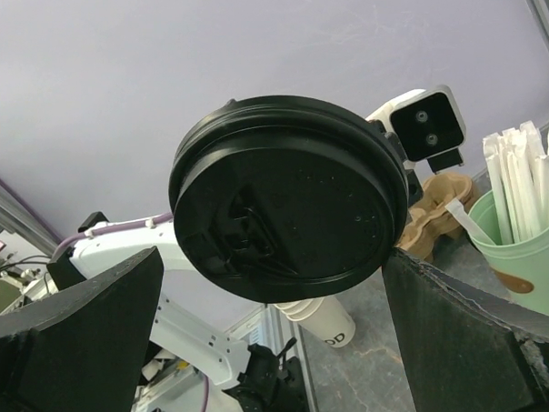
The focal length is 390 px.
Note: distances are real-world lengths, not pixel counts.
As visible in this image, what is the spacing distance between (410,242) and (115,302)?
0.602 meters

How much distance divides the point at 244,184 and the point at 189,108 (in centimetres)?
65.5

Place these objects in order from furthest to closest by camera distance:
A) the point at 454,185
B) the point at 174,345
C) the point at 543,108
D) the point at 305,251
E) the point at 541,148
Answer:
the point at 543,108 → the point at 454,185 → the point at 174,345 → the point at 541,148 → the point at 305,251

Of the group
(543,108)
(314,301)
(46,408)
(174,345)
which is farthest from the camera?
(543,108)

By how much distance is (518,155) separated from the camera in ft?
1.412

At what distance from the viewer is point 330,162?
4.39 inches

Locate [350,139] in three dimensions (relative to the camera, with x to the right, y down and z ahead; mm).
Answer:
(22, -19, 114)

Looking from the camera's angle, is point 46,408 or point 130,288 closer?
point 46,408

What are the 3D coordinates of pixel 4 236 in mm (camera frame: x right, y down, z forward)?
(-537, 60, 777)

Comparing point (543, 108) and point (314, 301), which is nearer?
point (314, 301)

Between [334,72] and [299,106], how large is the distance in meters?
0.662

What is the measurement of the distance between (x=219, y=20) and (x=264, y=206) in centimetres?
64.3

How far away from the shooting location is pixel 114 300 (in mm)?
105

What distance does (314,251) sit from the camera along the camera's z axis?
135 mm

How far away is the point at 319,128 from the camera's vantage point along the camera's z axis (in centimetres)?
11.3

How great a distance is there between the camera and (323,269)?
0.141m

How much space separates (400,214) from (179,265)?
32.0 centimetres

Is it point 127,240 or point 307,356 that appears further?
point 307,356

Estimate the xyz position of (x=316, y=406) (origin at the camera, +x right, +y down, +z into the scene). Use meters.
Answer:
(0.069, 0.327, 0.632)

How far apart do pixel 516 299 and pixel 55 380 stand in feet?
1.792

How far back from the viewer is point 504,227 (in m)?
0.479

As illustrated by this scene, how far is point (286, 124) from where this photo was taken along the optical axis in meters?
0.114

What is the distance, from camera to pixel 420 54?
2.396 ft
